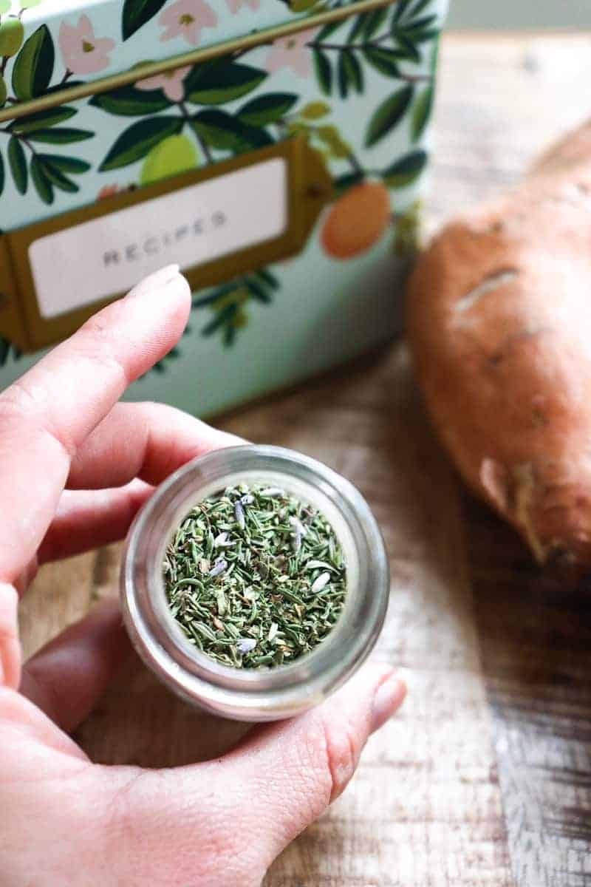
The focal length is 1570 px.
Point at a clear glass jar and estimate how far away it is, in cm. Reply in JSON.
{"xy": [262, 681], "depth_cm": 29.6}
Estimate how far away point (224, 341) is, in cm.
37.4
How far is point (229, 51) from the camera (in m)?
0.320
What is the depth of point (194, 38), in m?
0.315
